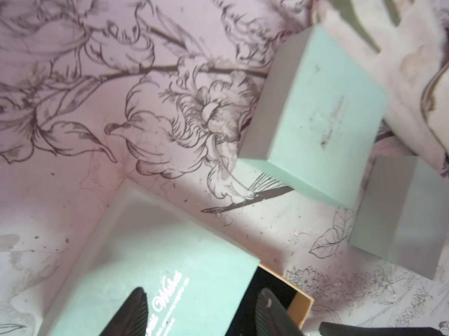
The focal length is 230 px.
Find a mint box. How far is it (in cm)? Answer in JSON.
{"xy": [322, 105], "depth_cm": 15.5}
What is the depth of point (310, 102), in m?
0.151
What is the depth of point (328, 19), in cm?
18.0
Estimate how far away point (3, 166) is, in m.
0.120
